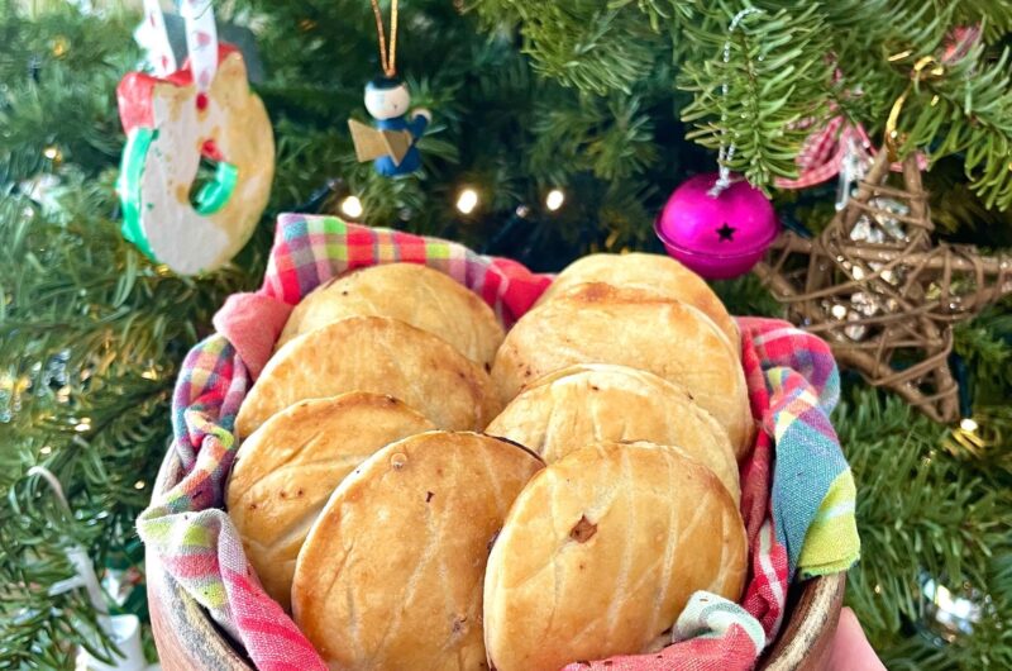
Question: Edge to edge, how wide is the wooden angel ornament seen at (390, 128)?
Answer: 1.2 inches

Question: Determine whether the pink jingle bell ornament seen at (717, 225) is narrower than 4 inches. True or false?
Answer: True

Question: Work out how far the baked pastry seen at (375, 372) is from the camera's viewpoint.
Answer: 18.1 inches

